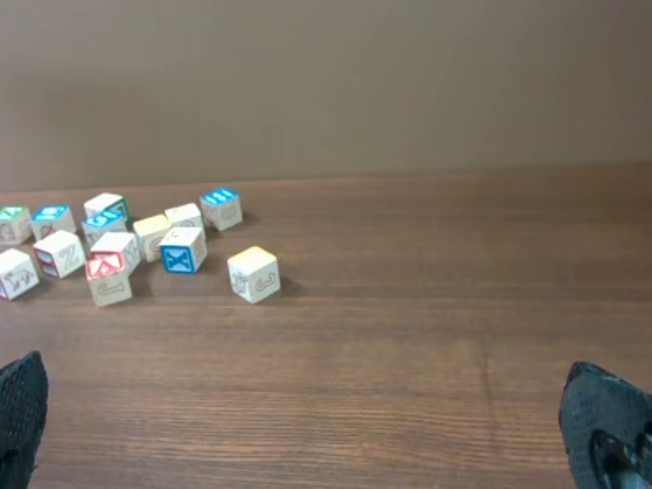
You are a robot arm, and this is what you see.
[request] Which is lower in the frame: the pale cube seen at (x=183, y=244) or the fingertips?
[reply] the fingertips
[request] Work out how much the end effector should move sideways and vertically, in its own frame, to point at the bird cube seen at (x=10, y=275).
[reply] left 25.3 cm, then down 18.4 cm
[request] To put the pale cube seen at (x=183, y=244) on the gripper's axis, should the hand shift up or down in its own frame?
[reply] down
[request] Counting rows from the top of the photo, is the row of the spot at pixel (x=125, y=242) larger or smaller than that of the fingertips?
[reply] smaller
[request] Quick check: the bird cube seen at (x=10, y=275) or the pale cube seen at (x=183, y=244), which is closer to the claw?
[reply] the pale cube
